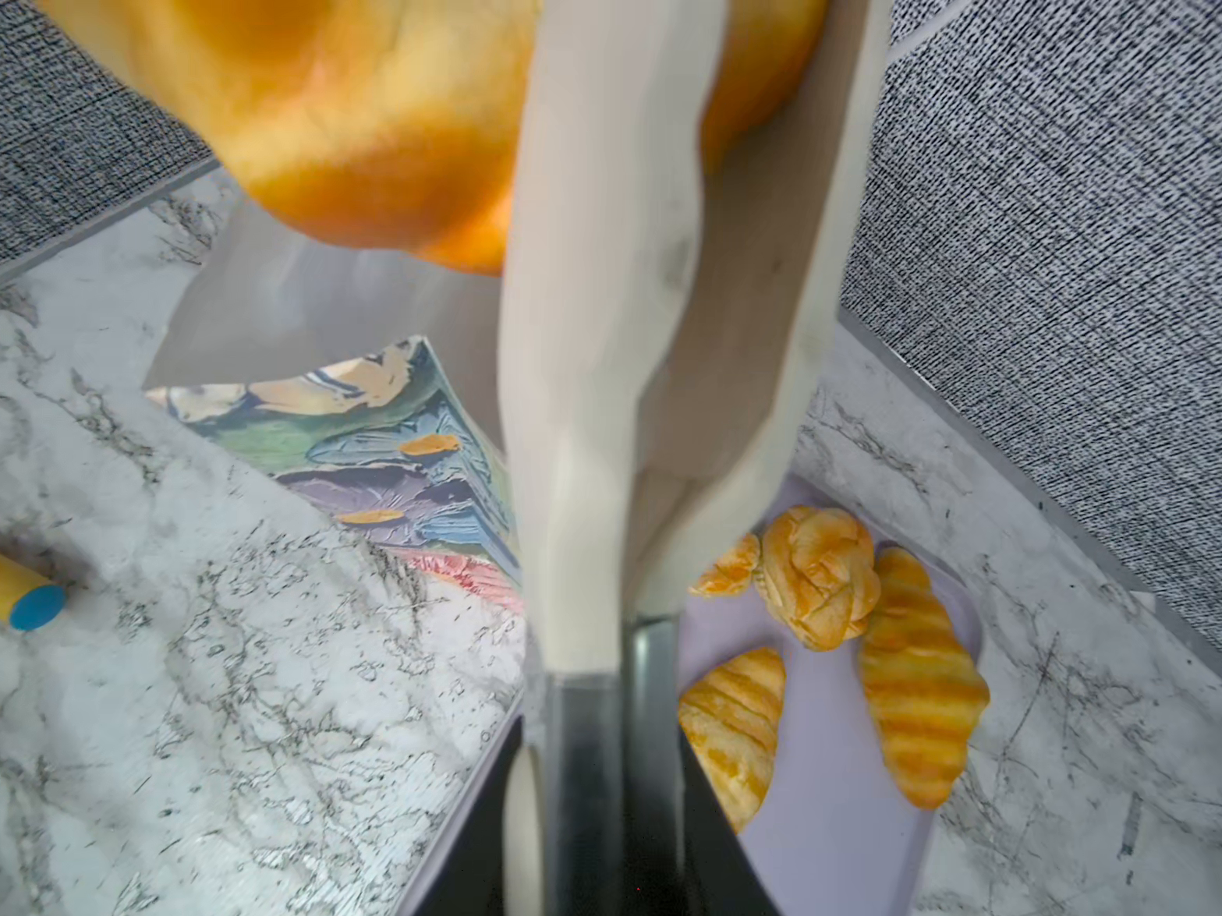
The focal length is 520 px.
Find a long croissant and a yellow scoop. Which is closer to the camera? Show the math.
Long croissant: pixel (927, 693), depth ≈ 32.9 cm
Yellow scoop: pixel (1, 586), depth ≈ 28.6 cm
Comparison: 28.6 < 32.9
Closer: yellow scoop
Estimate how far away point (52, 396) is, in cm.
34.9
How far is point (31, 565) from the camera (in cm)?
31.8
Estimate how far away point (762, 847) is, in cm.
32.6
